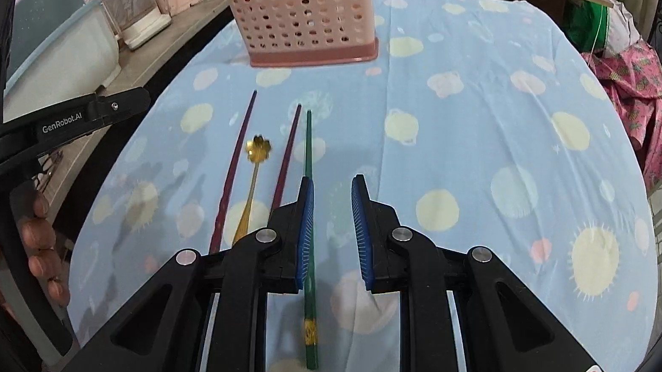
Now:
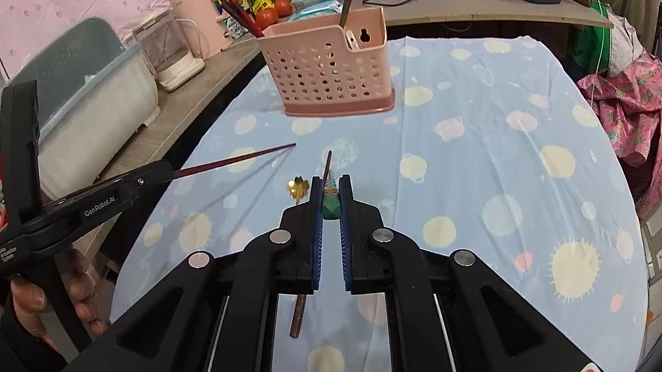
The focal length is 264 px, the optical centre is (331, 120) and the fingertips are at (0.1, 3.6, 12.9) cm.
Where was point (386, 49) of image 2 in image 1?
out of view
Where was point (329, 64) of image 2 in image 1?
[302, 2]
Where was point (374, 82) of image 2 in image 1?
[355, 25]
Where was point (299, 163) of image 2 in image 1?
[261, 122]
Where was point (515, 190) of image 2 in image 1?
[527, 161]
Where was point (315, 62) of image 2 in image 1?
out of view
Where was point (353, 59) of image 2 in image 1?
out of view
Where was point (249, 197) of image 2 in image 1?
[201, 162]
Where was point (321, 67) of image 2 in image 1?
[292, 5]
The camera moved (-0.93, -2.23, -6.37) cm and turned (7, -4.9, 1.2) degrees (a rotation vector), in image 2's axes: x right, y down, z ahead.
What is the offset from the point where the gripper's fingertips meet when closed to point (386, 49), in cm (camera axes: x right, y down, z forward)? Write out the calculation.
Match in image 1: out of view, so can't triangulate
Estimated depth: about 34.6 cm
Right of the camera: about 7.5 cm
Down from the camera: about -9.7 cm
Offset = (right, down, depth) - fingertips = (7.5, -9.7, 34.6) - (0.1, 3.6, 12.9) = (7.4, -13.3, 21.7) cm
Is that point where the fingertips would close? no
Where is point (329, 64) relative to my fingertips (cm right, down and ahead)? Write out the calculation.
Match in image 1: (302, 2)
Lens distortion: too large to triangulate
Estimated depth: about 36.3 cm
Right of the camera = (x - centre x) * depth / focal length = (329 - 331) * 36.3 / 264 = -0.3 cm
Down from the camera = (y - centre y) * depth / focal length = (64 - 120) * 36.3 / 264 = -7.7 cm
Offset = (right, down, depth) - fingertips = (-0.3, -7.7, 36.3) - (0.1, 3.6, 12.9) = (-0.4, -11.3, 23.4) cm
Is that point where the fingertips would close? no
